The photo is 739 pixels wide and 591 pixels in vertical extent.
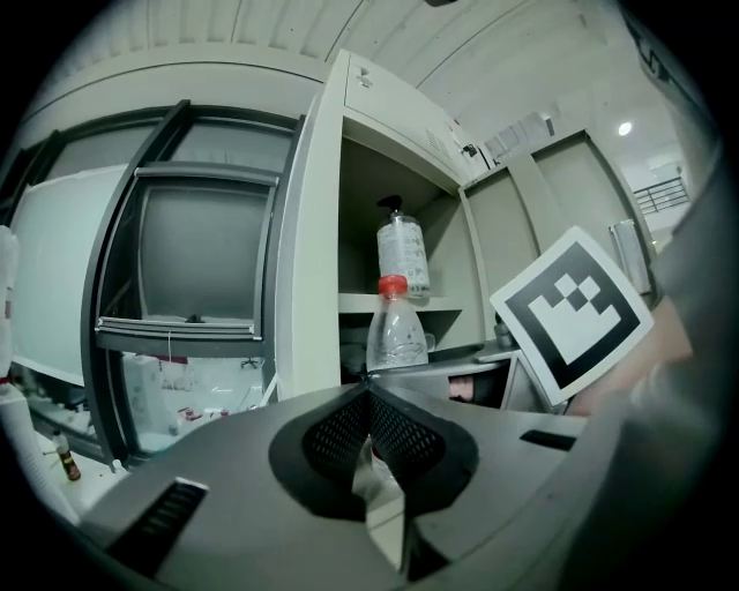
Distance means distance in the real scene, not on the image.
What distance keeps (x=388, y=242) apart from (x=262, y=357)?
2.285 ft

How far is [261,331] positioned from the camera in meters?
0.644

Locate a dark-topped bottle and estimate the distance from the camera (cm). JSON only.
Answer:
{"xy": [403, 253], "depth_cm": 22.5}

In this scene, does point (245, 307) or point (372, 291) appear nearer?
point (372, 291)

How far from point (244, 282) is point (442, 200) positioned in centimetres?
91.8

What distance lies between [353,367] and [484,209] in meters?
0.378

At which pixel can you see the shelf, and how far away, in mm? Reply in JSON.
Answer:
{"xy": [357, 304], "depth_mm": 185}

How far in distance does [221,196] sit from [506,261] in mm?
1206

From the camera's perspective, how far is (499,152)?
2.975m

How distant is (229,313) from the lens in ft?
2.433

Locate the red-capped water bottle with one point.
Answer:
[395,329]

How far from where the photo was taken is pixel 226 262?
72.5cm

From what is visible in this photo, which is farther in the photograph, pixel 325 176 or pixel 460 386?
pixel 325 176

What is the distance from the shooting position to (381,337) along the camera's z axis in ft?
0.524

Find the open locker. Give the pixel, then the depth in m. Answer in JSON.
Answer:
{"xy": [310, 232], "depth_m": 0.112}

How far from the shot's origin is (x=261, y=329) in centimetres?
64.8

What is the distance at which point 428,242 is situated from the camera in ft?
1.227

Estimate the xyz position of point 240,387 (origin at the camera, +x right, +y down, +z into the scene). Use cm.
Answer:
(-63.2, 45.0, 68.0)

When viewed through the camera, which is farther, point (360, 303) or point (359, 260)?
point (359, 260)

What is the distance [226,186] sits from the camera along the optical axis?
0.668 m

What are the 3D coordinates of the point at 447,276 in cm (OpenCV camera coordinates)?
(15.4, -3.8, 32.9)
